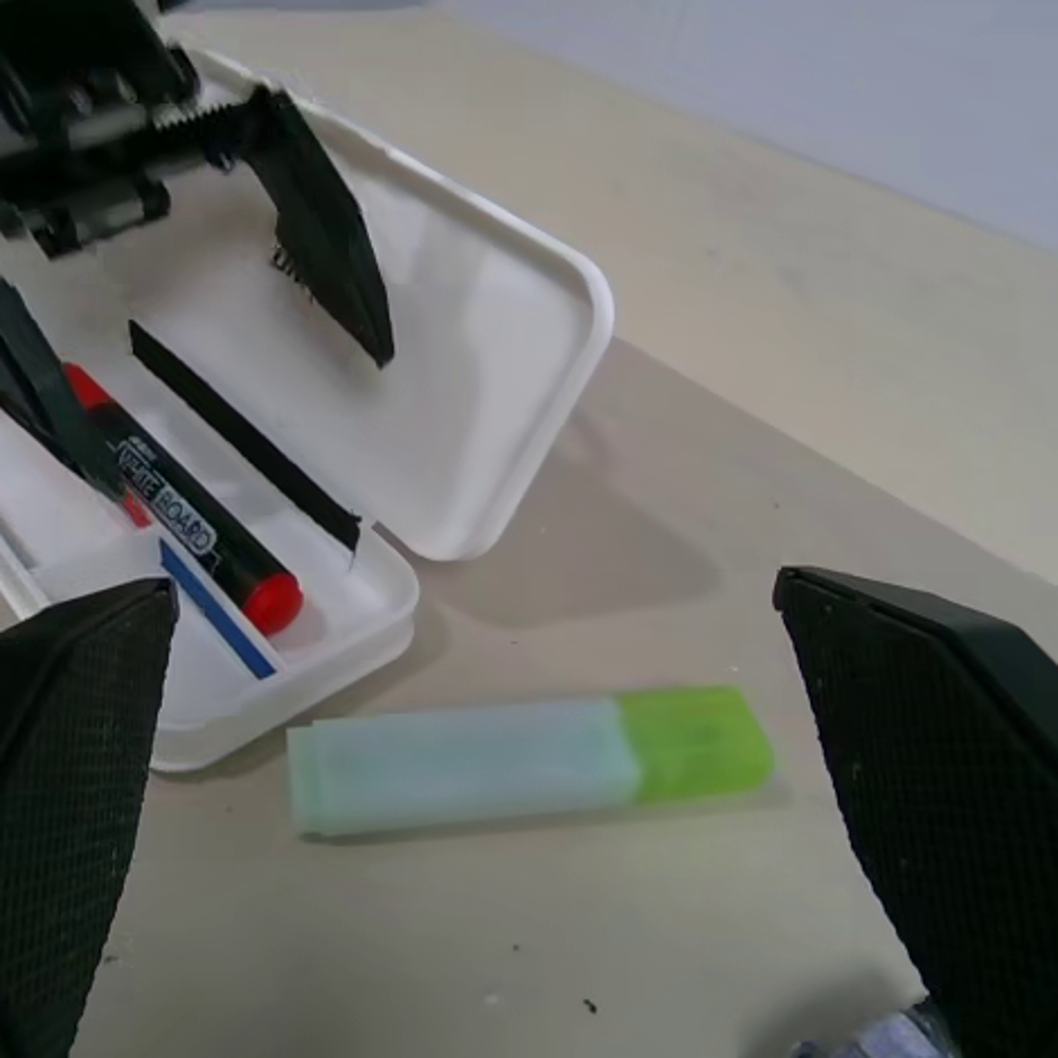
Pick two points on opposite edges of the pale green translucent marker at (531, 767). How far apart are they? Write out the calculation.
Real span ~ 2.5 cm
Endpoints: (525, 704), (536, 814)
Span in the image = sqrt((536 - 525)**2 + (814 - 704)**2) = 111 px
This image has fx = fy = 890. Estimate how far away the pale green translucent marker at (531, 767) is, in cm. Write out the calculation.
Distance = focal length * real span / span in the image = 890 * 2.5 / 111 = 20.0 cm
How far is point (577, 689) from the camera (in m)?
0.229
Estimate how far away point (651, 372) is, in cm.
36.3
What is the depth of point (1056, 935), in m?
0.060
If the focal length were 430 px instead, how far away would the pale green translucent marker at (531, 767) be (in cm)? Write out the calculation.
Distance = focal length * real span / span in the image = 430 * 2.5 / 111 = 9.7 cm
